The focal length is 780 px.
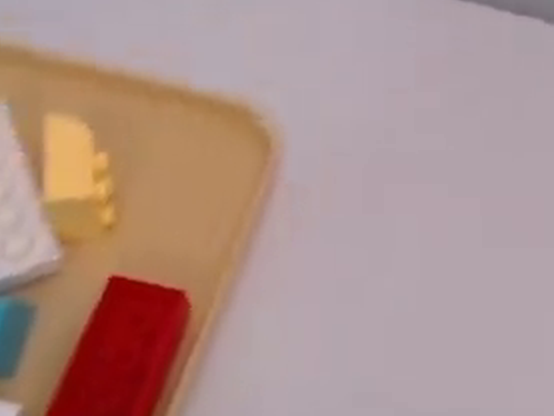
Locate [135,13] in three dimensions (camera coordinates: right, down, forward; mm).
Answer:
(-74, -104, 442)

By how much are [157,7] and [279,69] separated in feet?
0.259

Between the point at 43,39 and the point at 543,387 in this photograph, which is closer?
the point at 543,387

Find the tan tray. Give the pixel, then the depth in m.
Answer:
(181,139), 0.389 m

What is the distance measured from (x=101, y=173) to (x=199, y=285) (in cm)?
6.3

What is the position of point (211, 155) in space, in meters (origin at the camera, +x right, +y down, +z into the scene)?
(-0.030, -0.025, 0.383)

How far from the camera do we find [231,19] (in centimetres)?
44.0

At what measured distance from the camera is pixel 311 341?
1.076 ft

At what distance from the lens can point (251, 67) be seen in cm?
41.9

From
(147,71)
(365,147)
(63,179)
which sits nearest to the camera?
(63,179)

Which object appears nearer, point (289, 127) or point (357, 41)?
point (289, 127)

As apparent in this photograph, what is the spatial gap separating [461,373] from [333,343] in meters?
0.055

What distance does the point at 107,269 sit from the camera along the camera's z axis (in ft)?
1.141

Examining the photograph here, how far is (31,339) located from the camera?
1.080ft

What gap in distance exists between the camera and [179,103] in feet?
1.311

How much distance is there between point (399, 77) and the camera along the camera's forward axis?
0.416 meters

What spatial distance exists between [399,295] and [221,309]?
3.03 inches

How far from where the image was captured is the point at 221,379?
0.319m

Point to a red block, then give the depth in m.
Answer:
(123, 353), 0.300 m
